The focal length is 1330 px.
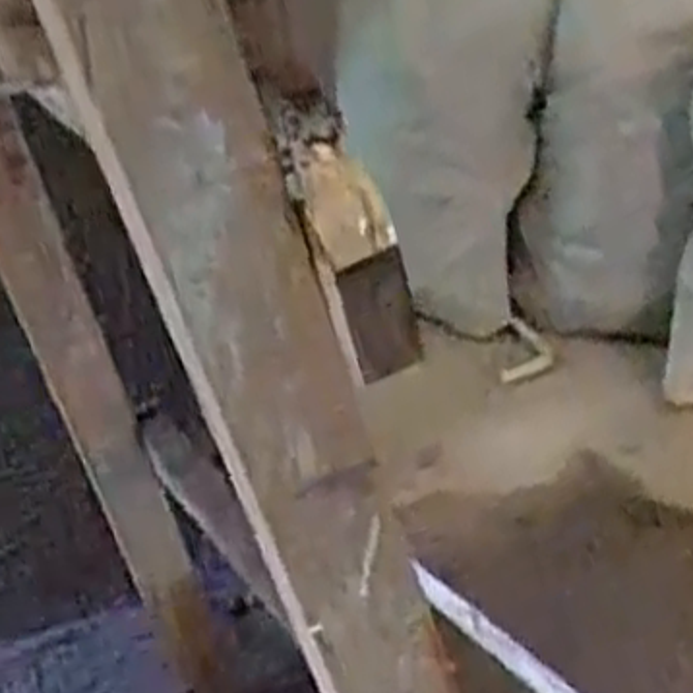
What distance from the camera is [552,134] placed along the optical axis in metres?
1.824

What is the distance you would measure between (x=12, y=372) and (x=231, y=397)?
644 mm

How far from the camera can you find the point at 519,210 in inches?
74.23

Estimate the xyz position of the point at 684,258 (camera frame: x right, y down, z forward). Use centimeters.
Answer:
(41.9, -11.0, 162.8)

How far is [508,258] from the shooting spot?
1926mm

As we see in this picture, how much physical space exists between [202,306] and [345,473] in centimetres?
9.9

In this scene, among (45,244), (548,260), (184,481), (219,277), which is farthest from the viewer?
(548,260)

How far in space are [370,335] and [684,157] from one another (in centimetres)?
144.3

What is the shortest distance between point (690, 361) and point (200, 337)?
1228mm

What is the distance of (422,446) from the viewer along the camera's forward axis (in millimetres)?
1470

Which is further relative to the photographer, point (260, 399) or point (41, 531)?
point (41, 531)

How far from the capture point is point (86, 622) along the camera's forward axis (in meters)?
1.322

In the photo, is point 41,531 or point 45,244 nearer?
point 45,244

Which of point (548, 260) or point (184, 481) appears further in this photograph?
point (548, 260)

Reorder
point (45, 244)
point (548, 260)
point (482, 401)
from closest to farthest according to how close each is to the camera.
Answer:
point (45, 244), point (482, 401), point (548, 260)

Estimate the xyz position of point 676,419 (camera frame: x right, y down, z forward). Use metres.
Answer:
(0.398, 0.087, 1.576)

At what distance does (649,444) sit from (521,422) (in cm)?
15.4

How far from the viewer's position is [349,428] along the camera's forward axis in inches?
19.25

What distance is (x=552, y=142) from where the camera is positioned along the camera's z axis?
72.27 inches

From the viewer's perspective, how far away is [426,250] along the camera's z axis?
165.6 centimetres

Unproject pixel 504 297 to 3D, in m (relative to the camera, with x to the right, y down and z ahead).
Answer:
(0.233, -0.073, 1.954)

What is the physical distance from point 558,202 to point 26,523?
3.141 feet

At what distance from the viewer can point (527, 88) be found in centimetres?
175.1
